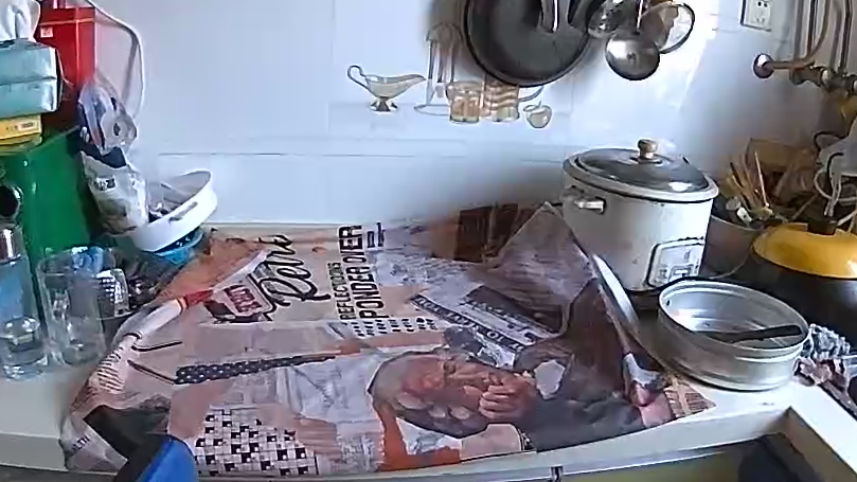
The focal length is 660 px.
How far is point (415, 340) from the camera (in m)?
0.873
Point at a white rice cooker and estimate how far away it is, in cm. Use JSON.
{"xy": [639, 207], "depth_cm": 93.3}
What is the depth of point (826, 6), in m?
1.155
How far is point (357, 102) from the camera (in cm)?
108.8
